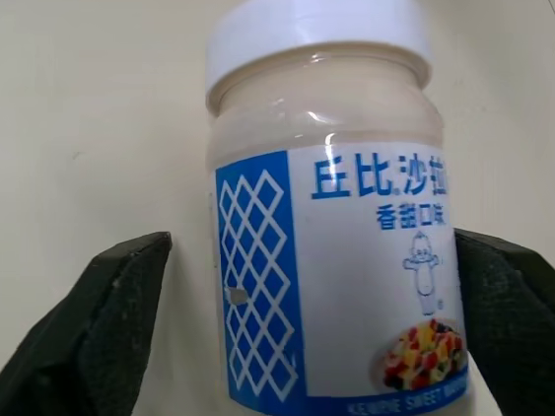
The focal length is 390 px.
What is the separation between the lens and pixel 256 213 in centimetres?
7.3

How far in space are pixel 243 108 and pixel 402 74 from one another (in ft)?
0.11

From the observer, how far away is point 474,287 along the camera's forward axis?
0.256 ft

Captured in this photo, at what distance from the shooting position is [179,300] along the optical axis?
10.2 centimetres

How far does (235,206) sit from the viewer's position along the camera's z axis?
0.08 m

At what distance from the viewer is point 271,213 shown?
0.07m

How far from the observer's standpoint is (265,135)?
0.238 ft

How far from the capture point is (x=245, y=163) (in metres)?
0.07

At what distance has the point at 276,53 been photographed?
73 mm

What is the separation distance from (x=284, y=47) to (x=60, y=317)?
60mm

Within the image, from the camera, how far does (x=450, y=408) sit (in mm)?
74

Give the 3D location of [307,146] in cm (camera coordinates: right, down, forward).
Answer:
(0.5, -1.1, 7.0)

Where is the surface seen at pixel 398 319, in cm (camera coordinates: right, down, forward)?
(2.2, 2.0, 7.1)

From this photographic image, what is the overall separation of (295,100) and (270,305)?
0.04 meters

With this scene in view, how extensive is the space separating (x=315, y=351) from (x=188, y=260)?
0.163ft

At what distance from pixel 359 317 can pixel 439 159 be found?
0.04 meters

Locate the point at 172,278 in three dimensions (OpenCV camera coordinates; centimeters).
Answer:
(-2.8, 1.9, 10.3)

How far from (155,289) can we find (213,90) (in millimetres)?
45
